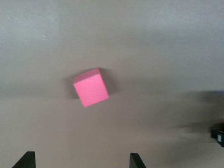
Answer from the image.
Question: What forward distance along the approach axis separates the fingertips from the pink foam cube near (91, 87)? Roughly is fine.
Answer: 7 in

